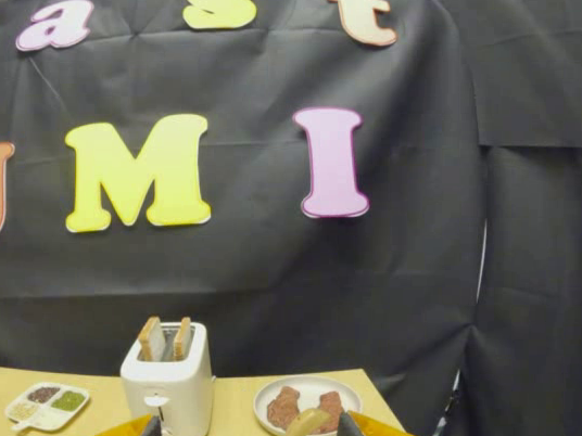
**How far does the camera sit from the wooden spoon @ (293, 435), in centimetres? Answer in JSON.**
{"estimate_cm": 28.9}

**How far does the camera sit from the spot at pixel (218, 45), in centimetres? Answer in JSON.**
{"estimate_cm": 81.0}

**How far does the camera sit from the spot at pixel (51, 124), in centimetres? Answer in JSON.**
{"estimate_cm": 70.6}

